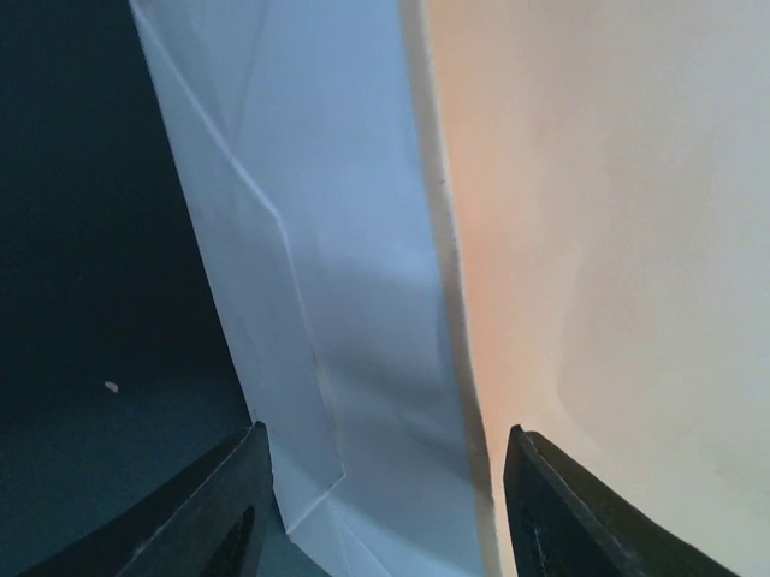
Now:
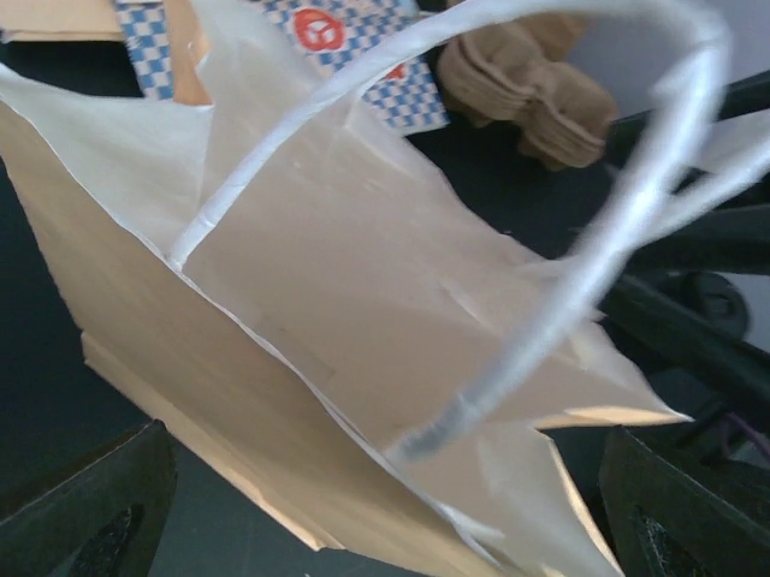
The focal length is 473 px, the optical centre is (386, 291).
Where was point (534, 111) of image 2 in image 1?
out of view
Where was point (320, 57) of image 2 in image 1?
out of view
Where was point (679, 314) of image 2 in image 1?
on the gripper
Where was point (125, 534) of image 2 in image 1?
on the gripper
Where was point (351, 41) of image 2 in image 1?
out of view
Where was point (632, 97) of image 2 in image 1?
out of view
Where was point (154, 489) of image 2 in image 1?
on the gripper
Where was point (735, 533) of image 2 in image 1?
on the gripper
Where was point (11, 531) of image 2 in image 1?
on the gripper
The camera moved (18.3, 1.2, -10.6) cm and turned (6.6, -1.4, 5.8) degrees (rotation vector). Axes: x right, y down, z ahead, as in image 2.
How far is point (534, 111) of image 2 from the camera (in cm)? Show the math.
Same point in image 1: out of view, so can't triangulate
Depth by eye ≈ 51.1 cm
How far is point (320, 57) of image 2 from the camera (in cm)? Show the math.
Same point in image 1: out of view, so can't triangulate
Depth by eye ≈ 45.5 cm
